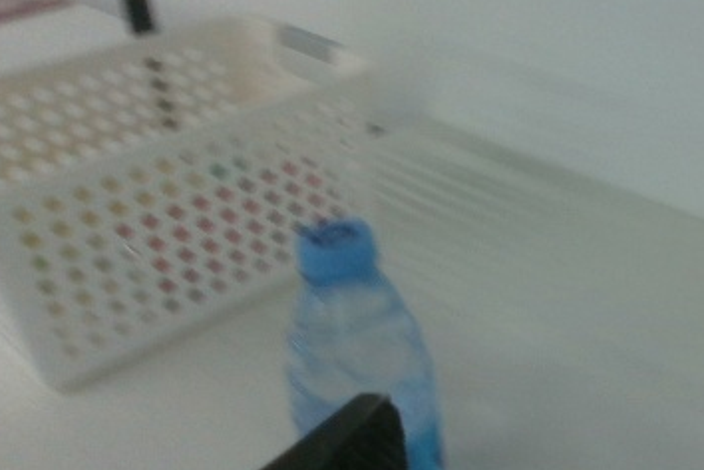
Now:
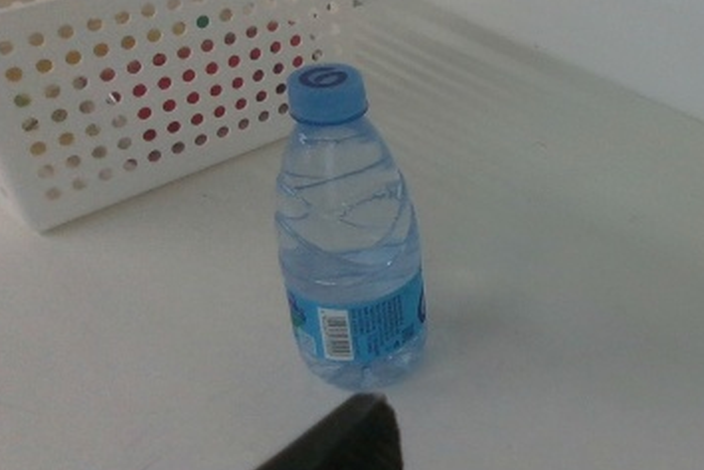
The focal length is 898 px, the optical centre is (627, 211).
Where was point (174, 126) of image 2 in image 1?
[192, 275]
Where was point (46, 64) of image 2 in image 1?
[63, 227]
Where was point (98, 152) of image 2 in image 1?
[116, 307]
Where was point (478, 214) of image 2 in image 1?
[498, 344]
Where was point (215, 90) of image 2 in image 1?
[233, 236]
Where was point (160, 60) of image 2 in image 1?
[177, 211]
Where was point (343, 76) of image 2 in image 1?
[351, 231]
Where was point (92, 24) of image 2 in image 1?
[108, 185]
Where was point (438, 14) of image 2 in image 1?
[455, 139]
